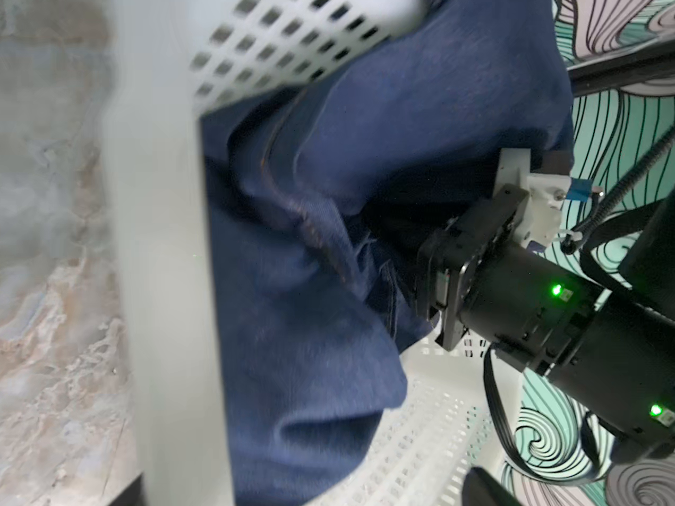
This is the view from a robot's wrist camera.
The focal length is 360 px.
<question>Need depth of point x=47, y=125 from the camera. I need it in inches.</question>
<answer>5.1</answer>
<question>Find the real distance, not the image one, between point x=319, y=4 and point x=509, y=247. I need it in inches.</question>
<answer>6.1</answer>
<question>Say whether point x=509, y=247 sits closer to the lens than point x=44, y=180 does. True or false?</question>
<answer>false</answer>
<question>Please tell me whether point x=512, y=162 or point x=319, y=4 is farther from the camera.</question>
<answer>point x=512, y=162</answer>
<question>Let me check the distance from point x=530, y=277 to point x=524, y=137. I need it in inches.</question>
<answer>3.2</answer>
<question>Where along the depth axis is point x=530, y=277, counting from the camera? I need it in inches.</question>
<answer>7.8</answer>
